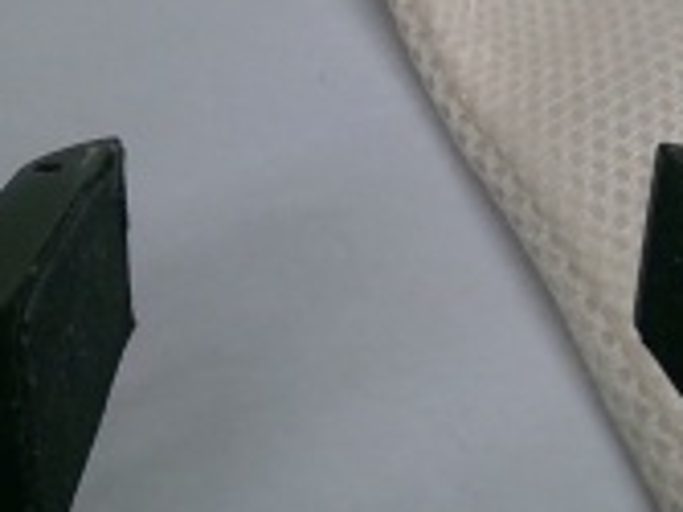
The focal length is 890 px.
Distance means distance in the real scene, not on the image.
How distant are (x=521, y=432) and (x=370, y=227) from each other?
0.154ft

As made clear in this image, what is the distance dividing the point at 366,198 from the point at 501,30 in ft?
0.18

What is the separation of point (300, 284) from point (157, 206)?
3.0 centimetres

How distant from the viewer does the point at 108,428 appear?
148 mm

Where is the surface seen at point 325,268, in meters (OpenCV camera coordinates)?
(-0.003, 0.002, 0.168)

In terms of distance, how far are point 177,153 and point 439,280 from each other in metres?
0.06

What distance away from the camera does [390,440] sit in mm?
158

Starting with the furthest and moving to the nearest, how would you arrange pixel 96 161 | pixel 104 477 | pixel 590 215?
pixel 590 215 > pixel 104 477 > pixel 96 161

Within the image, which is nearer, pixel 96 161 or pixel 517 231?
pixel 96 161

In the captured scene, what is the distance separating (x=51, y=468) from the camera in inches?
3.10

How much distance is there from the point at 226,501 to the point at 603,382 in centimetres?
7.4

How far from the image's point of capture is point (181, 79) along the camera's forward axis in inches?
6.95

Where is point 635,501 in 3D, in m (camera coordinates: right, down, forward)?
(0.053, 0.044, 0.166)

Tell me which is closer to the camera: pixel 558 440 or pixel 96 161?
pixel 96 161

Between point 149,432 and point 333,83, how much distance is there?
81 mm

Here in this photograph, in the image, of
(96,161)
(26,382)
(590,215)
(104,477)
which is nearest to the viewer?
(26,382)

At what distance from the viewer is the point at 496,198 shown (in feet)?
0.60

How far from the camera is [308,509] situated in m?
0.15

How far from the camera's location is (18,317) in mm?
71

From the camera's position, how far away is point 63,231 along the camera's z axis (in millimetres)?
83

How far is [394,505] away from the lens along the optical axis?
155 millimetres

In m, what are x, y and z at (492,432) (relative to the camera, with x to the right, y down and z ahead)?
(0.027, 0.031, 0.164)

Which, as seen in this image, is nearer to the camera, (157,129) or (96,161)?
(96,161)
